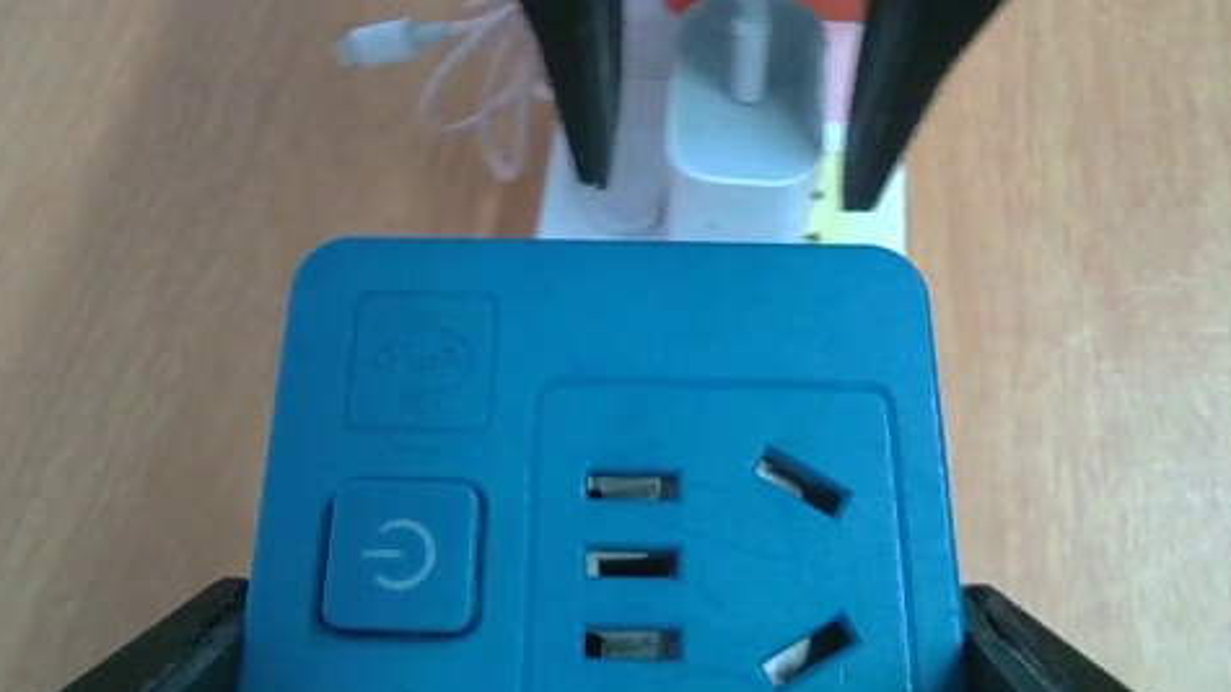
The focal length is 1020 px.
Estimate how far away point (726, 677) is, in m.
0.080
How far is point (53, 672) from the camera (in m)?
0.212
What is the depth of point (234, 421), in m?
0.236
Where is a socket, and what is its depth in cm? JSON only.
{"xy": [602, 625], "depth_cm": 8.2}
